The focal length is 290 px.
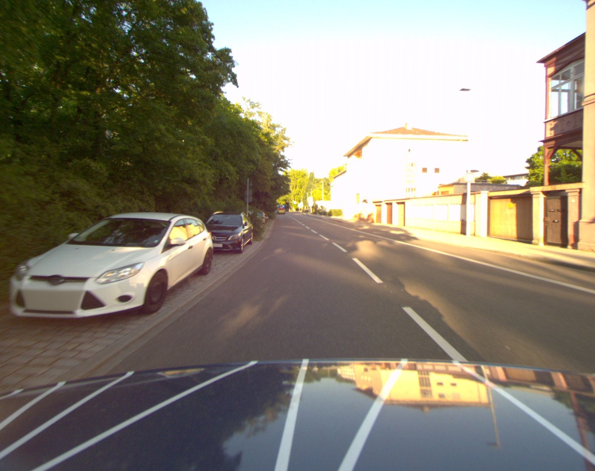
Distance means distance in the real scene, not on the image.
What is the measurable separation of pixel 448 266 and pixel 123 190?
11.7 meters

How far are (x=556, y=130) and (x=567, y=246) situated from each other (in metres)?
4.92

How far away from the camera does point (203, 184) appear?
33.4ft

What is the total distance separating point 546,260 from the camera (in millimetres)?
9295

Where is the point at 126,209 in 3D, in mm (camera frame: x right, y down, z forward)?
(-4954, -778, 8588)

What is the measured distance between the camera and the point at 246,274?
26.2ft

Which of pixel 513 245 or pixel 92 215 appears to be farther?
pixel 513 245

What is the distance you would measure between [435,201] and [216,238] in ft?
55.2

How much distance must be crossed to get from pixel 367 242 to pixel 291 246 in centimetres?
381

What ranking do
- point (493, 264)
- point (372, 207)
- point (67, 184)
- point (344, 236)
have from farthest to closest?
point (372, 207), point (344, 236), point (493, 264), point (67, 184)

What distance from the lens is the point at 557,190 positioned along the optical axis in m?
11.3

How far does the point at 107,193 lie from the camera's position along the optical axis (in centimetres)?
905

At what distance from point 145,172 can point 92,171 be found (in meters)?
3.18

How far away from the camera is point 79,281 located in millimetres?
3857

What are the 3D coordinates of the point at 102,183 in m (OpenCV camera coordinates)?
(-5.56, -1.50, 8.41)

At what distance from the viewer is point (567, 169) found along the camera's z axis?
108ft

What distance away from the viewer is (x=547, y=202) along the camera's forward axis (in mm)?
11965

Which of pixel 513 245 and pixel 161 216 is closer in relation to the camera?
pixel 161 216

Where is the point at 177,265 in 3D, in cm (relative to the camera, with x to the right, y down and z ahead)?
(-215, 52, 534)

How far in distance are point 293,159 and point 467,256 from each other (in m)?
40.3

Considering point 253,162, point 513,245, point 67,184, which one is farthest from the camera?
point 253,162

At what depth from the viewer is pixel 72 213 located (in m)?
7.75

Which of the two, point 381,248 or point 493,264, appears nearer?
point 493,264
